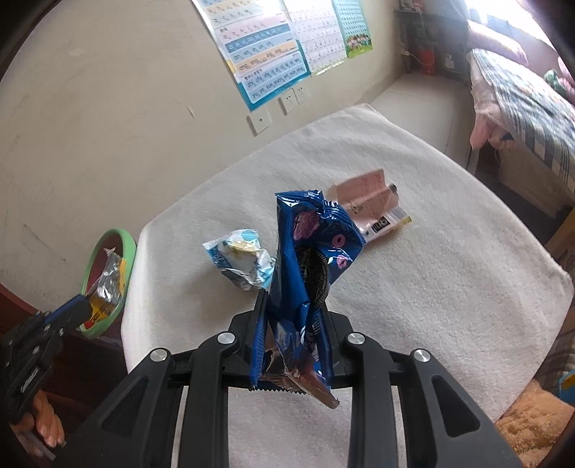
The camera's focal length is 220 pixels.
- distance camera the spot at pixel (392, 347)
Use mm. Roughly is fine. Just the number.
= 167
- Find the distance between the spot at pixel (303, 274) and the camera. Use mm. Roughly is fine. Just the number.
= 95
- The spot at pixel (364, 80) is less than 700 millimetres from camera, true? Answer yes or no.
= no
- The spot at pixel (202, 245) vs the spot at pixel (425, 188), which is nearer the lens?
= spot at pixel (425, 188)
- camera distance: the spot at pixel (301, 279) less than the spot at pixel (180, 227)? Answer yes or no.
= yes
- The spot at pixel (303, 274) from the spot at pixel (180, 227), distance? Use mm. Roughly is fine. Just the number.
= 325
